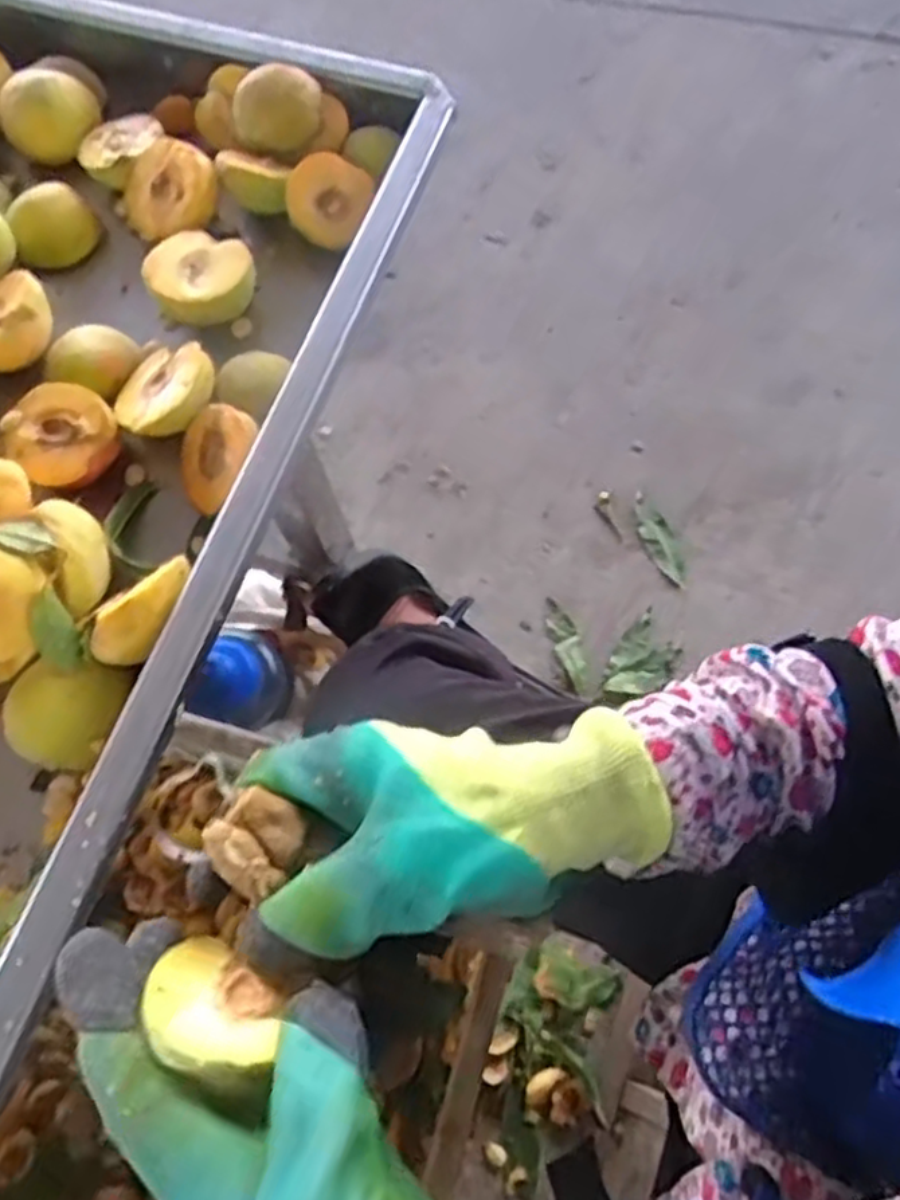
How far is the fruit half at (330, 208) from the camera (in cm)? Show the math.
Edge pixels: (345, 158), (305, 239)
Physical span: about 6.0 cm
Span in pixels = sqrt((345 - 305)^2 + (239 - 158)^2) = 90 px
Focal length: about 860 px
Distance = focal length * physical span / span in pixels = 860 * 6.0 / 90 = 57.3 cm
